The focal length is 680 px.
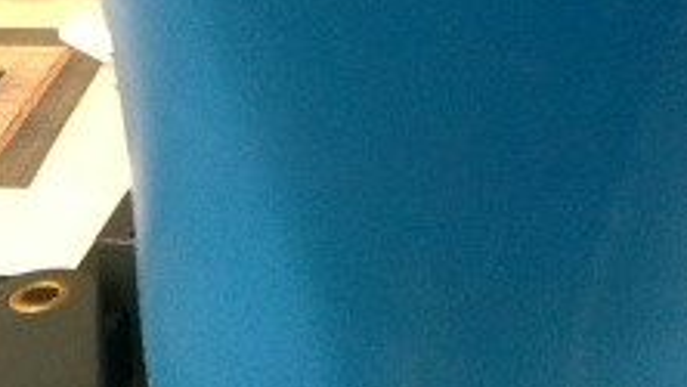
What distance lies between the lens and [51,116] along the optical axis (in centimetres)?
154.3

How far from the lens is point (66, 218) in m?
1.301

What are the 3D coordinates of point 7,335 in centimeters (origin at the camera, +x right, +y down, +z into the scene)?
(-3.8, 1.6, 7.6)

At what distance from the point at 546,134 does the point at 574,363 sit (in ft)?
0.071

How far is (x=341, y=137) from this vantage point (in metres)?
0.049

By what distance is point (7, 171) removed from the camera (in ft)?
4.605

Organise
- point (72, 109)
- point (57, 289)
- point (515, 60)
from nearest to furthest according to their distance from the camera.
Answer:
point (515, 60)
point (57, 289)
point (72, 109)

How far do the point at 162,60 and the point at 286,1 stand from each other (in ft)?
0.042

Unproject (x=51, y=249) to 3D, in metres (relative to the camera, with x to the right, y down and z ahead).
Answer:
(-0.544, 0.102, 1.246)

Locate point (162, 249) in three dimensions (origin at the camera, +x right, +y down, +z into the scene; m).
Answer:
(-0.017, 0.005, 0.063)

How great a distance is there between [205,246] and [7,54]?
1.907 m

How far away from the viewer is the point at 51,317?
3.13 inches

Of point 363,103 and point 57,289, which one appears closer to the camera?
point 363,103

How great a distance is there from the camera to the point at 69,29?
1824mm

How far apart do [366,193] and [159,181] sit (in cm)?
2.0

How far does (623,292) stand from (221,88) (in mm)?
35

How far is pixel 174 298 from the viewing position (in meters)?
0.065

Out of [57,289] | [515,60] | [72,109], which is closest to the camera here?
[515,60]

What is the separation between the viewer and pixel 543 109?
46mm

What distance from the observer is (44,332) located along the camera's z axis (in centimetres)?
7.7

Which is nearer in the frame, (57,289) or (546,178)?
(546,178)
